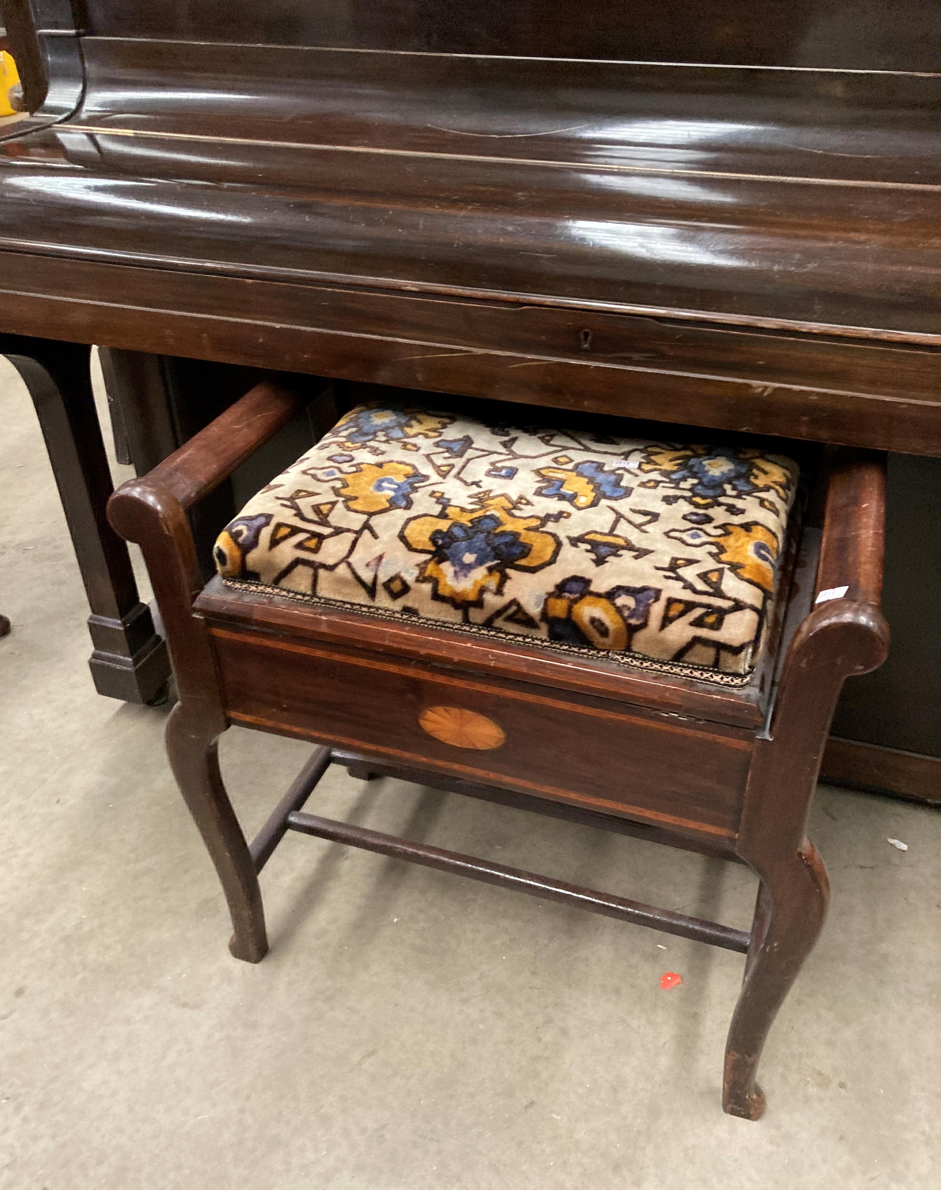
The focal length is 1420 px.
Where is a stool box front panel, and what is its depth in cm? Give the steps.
Location: (489, 730)
Edge pixels: (218, 668), (741, 787)
Apparent span = √((741 − 218)² + (787 − 668)²) = 536 px
Actual span ≈ 44.1 cm
Depth = focal length × actual span / apparent span = 1420 × 44.1 / 536 = 116.8 cm
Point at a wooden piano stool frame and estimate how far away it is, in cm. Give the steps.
Location: (514, 685)
Edge pixels: (169, 638), (811, 793)
Apparent span = √((811 − 169)² + (793 − 638)²) = 660 px
Actual span ≈ 54.1 cm
Depth = focal length × actual span / apparent span = 1420 × 54.1 / 660 = 116.4 cm
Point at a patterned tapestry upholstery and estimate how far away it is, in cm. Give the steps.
Location: (529, 537)
Edge pixels: (244, 508), (777, 561)
Apparent span = √((777 − 244)² + (561 − 508)²) = 536 px
Actual span ≈ 43.6 cm
Depth = focal length × actual span / apparent span = 1420 × 43.6 / 536 = 115.5 cm
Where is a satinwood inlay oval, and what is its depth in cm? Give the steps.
Location: (462, 727)
Edge pixels: (419, 716), (504, 739)
Apparent span = √((504 − 419)² + (739 − 716)²) = 88 px
Actual span ≈ 7.3 cm
Depth = focal length × actual span / apparent span = 1420 × 7.3 / 88 = 117.8 cm
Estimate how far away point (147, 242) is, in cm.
123.2
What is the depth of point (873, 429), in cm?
109.8
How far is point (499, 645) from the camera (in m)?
1.12
